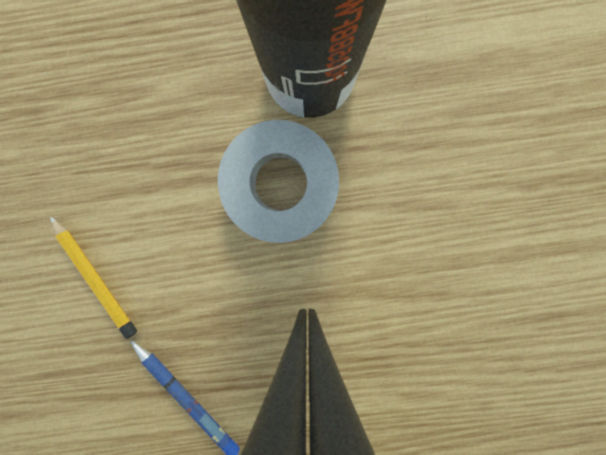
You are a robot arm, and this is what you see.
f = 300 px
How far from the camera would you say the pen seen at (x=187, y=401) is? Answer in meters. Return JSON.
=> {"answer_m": 0.189}
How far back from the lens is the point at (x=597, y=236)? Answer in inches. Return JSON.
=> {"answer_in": 7.2}
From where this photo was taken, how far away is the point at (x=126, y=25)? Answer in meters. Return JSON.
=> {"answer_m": 0.177}
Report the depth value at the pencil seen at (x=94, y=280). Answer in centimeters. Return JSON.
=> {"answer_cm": 18.4}
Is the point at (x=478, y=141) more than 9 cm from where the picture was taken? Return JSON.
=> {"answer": true}
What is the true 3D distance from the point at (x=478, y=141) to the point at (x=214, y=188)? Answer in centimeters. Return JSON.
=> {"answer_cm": 16.3}
